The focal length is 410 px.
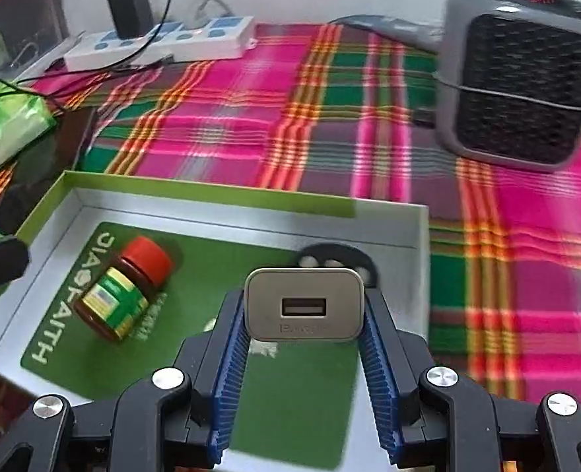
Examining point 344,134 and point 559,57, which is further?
point 344,134

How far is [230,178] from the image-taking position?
28.6 cm

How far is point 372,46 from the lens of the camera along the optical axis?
0.420 metres

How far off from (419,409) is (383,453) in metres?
0.105

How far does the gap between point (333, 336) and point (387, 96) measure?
290 mm

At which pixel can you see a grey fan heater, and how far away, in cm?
[520, 78], 21.3 cm

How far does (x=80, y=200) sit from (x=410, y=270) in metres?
0.234

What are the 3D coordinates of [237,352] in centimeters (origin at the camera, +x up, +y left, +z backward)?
(-2.9, 1.3, -9.8)

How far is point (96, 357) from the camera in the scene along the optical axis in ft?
0.656

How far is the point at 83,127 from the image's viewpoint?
33.8 centimetres

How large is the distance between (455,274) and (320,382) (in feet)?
0.322

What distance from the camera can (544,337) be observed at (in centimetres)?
18.4

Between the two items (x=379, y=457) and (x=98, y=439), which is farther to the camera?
(x=379, y=457)

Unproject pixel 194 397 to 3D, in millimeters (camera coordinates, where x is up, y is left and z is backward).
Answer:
(-34, 20, -78)

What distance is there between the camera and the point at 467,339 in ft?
0.627

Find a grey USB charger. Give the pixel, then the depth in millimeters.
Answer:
(304,306), 111 millimeters

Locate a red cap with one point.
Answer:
[150, 259]

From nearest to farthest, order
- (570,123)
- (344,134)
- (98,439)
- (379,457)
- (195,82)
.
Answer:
(98,439), (379,457), (570,123), (344,134), (195,82)

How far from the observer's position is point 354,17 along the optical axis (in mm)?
450

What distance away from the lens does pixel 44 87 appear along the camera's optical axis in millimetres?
443
